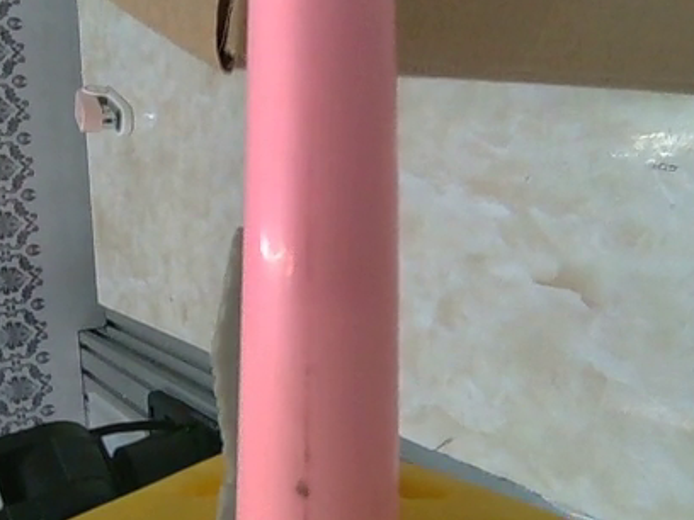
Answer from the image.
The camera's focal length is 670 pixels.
<question>How far off is the spot at (148, 130) from whoever took this picture?</question>
<answer>520 mm</answer>
<question>Please determine whether the spot at (630, 29) is closer to the camera than the spot at (499, 124). Answer yes or no.</question>
<answer>yes</answer>
<question>How distant is the spot at (499, 124) from the spot at (536, 262)?</question>
<answer>54 mm</answer>
<question>Distance, the spot at (99, 0) to the spot at (659, 403)?</question>
<answer>553 mm</answer>
<question>Find the distance between the spot at (99, 0) and the camera.</question>
<answer>576 mm</answer>
<question>does the spot at (208, 418) sit closer to the lens than the spot at (536, 262) does
Answer yes or no.</question>
<answer>no</answer>
<question>how far away is the spot at (659, 403) from the camera in this shot</question>
<answer>225 mm</answer>
